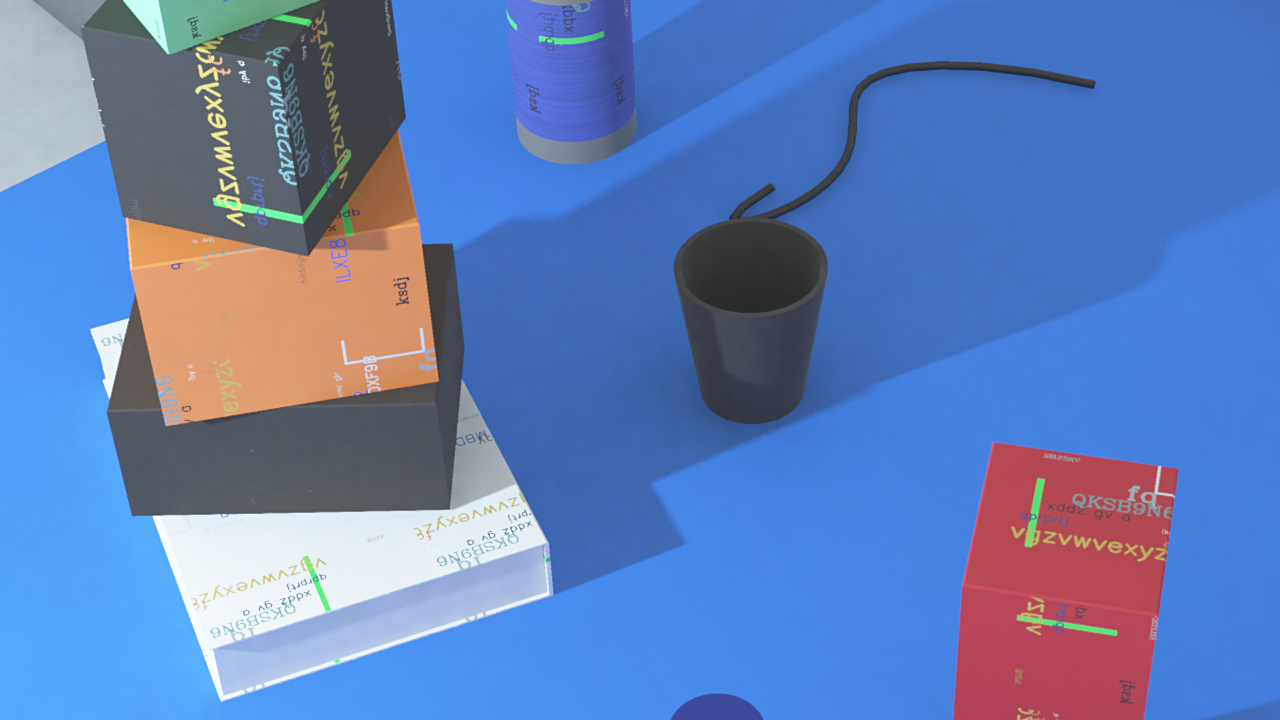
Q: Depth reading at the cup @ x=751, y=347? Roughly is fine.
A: Close to 117 centimeters.
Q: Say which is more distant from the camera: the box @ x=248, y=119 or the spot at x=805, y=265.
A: That's the spot at x=805, y=265.
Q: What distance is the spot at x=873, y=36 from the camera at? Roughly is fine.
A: Close to 145 centimeters.
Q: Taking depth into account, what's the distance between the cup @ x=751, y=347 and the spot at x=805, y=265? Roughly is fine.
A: Just about 6 centimeters.
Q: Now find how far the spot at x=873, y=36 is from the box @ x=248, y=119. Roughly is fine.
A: I'd say 55 centimeters.
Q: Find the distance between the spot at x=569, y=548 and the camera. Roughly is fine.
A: Maybe 116 centimeters.
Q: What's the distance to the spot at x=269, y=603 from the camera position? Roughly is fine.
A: It's about 110 centimeters away.
